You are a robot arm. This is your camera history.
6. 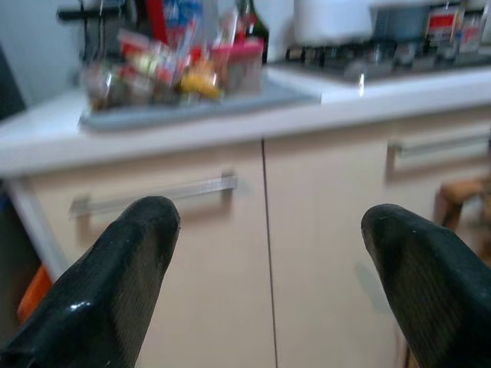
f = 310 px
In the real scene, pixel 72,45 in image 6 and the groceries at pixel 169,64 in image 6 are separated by 615mm, point to point.
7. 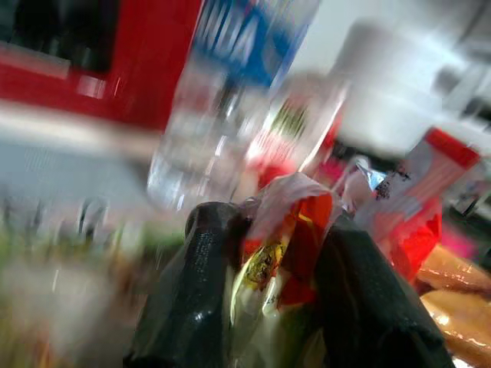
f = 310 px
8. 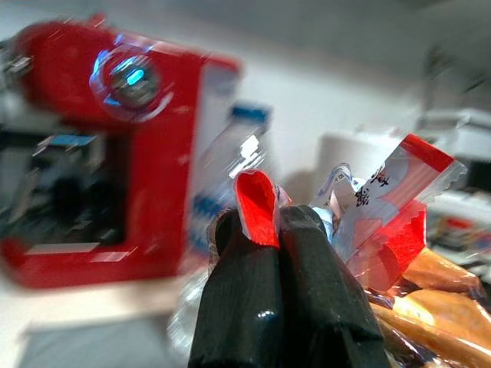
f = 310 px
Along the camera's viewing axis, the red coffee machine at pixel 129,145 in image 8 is 352mm out.
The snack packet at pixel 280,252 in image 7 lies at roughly 71mm from the camera.
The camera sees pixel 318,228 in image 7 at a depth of 73mm.
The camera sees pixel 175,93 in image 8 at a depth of 332mm.
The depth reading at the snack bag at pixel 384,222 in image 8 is 98mm.
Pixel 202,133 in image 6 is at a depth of 389mm.
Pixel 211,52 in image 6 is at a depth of 418mm.
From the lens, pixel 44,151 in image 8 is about 374mm away.
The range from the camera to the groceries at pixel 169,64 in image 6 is 388mm.
